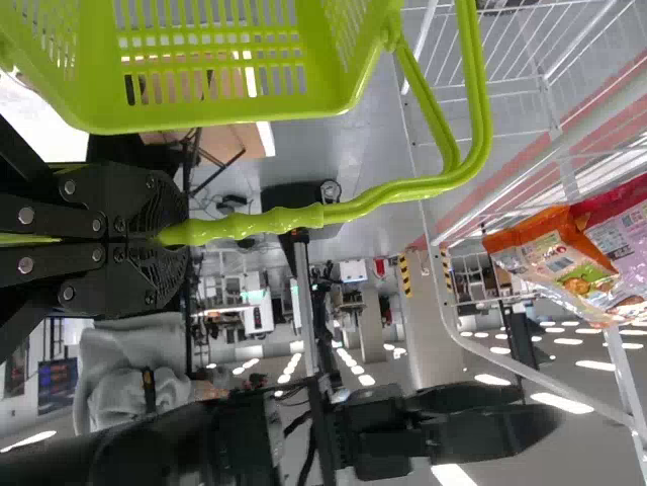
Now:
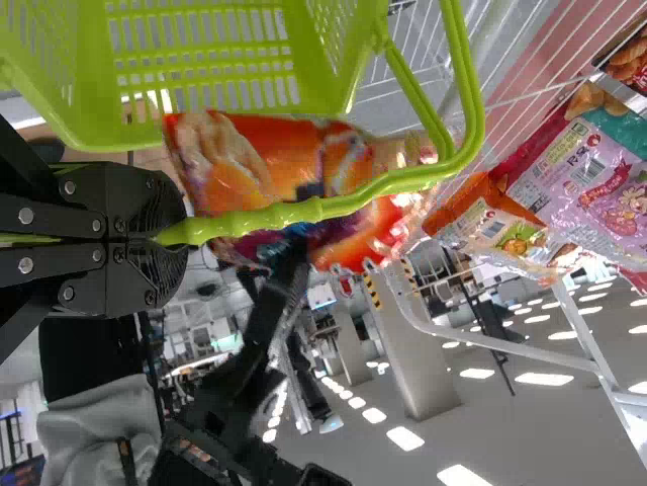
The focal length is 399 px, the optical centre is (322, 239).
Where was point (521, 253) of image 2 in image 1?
[581, 293]
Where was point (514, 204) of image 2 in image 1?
[590, 245]
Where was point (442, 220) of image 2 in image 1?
[506, 241]
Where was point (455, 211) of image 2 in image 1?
[523, 236]
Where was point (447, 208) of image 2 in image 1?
[515, 230]
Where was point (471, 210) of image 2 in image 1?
[541, 239]
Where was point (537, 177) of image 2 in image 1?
[626, 227]
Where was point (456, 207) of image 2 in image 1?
[525, 232]
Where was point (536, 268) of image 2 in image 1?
[593, 311]
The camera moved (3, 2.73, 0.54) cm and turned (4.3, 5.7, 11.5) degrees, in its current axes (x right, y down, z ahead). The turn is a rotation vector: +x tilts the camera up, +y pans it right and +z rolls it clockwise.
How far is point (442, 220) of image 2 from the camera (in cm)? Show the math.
Same point in image 1: (506, 241)
Lens distortion: small
With the camera's turn undone = (506, 241) rotated by (-4.3, -5.7, -11.5) degrees = (460, 239)
Shift in y = 239 - 220 = 19 px
Pixels from centre = 239 - 239 = 0 px
Depth = (focal length * move down - pixels from centre * move ahead) / shift = (399 * 2.73 - 0 * 0.54) / 19 = (1089.27 - 0) / 19 = 1089.27 / 19 = 57.3 cm
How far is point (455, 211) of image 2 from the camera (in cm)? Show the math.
Same point in image 1: (523, 236)
Lens distortion: small
With the camera's turn undone = (523, 236) rotated by (-4.3, -5.7, -11.5) degrees = (474, 231)
Shift in y = 231 - 211 = 20 px
Pixels from centre = 231 - 239 = -8 px
Depth = (focal length * move down - pixels from centre * move ahead) / shift = (399 * 2.73 - (-8) * 0.54) / 20 = (1089.27 - (-4.32)) / 20 = 1093.59 / 20 = 54.7 cm
